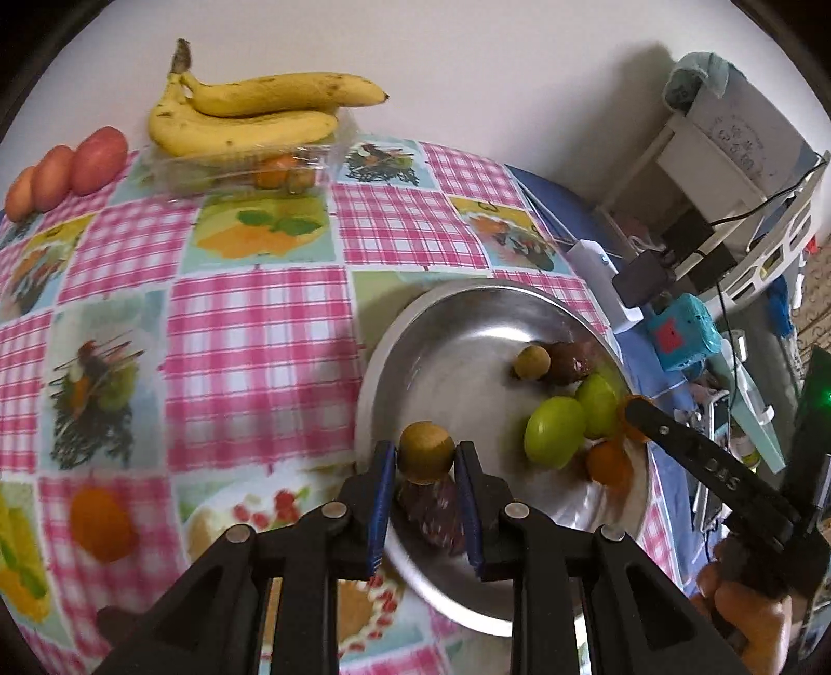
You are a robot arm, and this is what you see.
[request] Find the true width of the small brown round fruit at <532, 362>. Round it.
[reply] 0.03 metres
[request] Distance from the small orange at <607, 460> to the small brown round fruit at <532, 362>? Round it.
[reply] 0.09 metres
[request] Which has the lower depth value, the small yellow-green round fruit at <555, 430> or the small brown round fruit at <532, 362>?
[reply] the small yellow-green round fruit
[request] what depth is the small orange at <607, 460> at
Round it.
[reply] 0.20 metres
